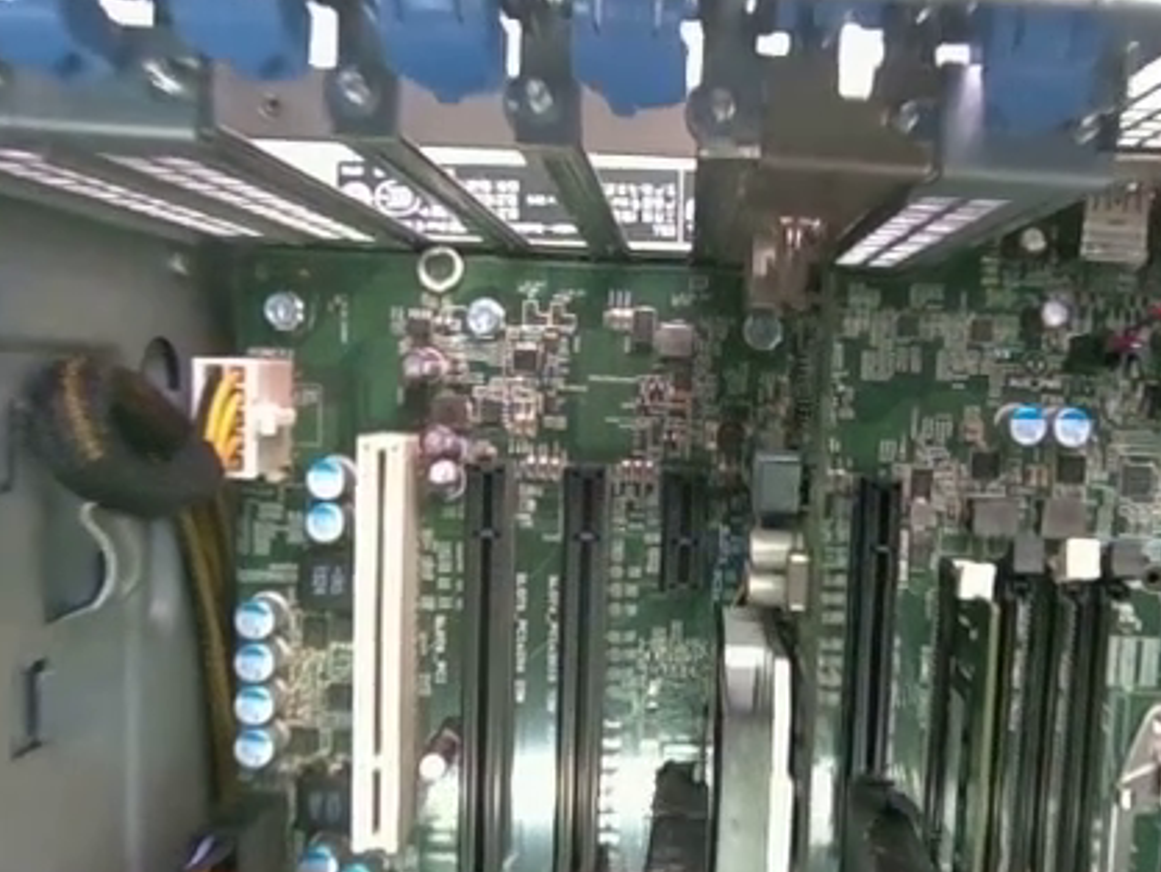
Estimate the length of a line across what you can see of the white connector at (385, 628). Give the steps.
True size ≈ 8.6 cm
Edge pixels: (383, 851), (388, 434)
Size in the image = √((388 − 383)² + (851 − 434)²) = 417 px
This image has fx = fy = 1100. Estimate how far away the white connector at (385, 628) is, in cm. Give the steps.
Distance = focal length × true size ÷ size in the image = 1100 × 8.6 ÷ 417 = 22.7 cm
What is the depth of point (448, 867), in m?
0.238
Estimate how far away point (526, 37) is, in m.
0.117
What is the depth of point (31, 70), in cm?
11.6
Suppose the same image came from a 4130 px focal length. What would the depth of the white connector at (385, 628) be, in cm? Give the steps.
Distance = focal length × true size ÷ size in the image = 4130 × 8.6 ÷ 417 = 85.2 cm
